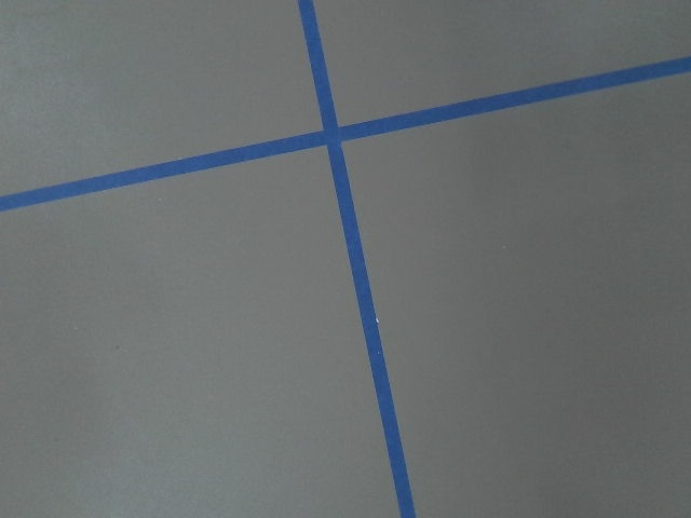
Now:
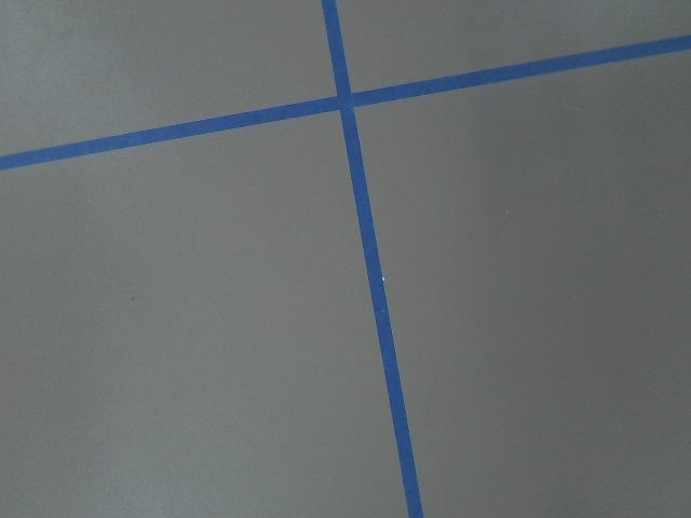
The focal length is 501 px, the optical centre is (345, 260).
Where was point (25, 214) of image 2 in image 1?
[1, 262]
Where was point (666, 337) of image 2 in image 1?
[673, 373]
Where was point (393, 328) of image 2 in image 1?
[389, 371]
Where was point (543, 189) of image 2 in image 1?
[542, 222]
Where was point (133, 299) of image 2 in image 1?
[117, 348]
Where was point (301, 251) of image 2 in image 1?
[291, 294]
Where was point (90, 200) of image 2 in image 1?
[68, 245]
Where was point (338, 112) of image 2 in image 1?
[325, 147]
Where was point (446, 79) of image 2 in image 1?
[437, 109]
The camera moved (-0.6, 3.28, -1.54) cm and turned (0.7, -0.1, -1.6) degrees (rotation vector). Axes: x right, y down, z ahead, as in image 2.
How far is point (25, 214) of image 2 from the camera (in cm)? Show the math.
Same point in image 1: (1, 262)
Lens distortion: small
Without the rotation = (1, 262) rotated by (-0.7, 0.1, 1.6) degrees = (2, 259)
Parallax in y = 259 - 214 = 45 px
Pixels from centre = 259 - 260 = -1 px
Depth = (focal length * move down - pixels from centre * move ahead) / parallax = (501 * 3.28 - (-1) * (-1.54)) / 45 = (1643.28 - 1.54) / 45 = 1641.74 / 45 = 36.5 cm
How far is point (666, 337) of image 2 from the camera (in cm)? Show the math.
Same point in image 1: (673, 373)
Lens distortion: small
Without the rotation = (673, 373) rotated by (-0.7, 0.1, 1.6) degrees = (672, 389)
Parallax in y = 389 - 337 = 52 px
Pixels from centre = 389 - 260 = 129 px
Depth = (focal length * move down - pixels from centre * move ahead) / parallax = (501 * 3.28 - 129 * (-1.54)) / 52 = (1643.28 - (-198.66)) / 52 = 1841.94 / 52 = 35.4 cm
